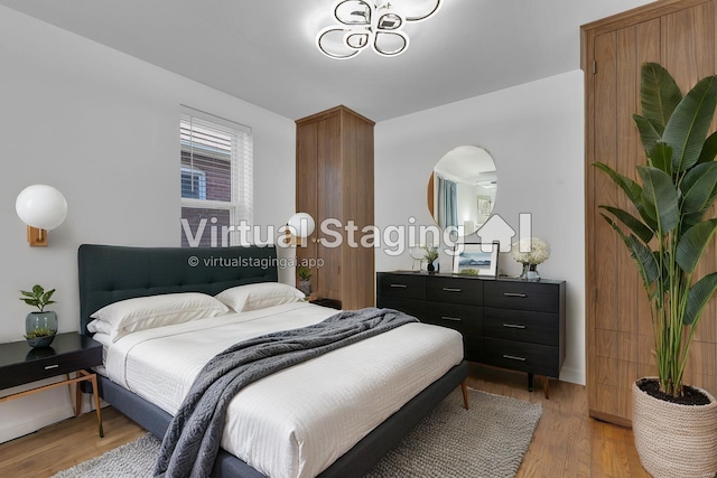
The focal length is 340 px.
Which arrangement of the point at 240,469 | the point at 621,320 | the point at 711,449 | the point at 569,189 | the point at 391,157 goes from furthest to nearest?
the point at 391,157 → the point at 569,189 → the point at 621,320 → the point at 711,449 → the point at 240,469

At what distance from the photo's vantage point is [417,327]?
7.86ft

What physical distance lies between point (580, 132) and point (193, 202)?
3.53 meters

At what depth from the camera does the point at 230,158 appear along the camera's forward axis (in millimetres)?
3549

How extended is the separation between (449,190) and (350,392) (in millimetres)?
2738

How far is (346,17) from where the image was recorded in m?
2.11

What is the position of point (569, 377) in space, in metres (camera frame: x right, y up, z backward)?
(1.87, -1.23, -3.02)

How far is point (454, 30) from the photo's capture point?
2.39 meters

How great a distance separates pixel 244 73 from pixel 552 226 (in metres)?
3.09

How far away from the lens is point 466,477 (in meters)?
1.74

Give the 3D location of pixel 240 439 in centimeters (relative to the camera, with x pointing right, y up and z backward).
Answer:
(-45, -77, -130)

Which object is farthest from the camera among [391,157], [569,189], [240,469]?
[391,157]

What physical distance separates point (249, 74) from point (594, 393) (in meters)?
3.67

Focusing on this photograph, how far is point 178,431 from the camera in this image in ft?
4.69

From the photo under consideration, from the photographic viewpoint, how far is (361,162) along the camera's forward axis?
4090mm

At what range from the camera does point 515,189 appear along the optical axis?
3.31m

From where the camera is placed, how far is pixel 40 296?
2.19m

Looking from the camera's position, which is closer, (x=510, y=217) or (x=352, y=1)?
(x=352, y=1)

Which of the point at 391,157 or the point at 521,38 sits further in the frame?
the point at 391,157

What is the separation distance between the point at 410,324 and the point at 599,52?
2.28 m

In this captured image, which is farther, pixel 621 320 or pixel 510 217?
pixel 510 217

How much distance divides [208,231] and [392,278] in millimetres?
1900

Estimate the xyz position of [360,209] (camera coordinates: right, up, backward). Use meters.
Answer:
(0.02, 0.35, -4.08)
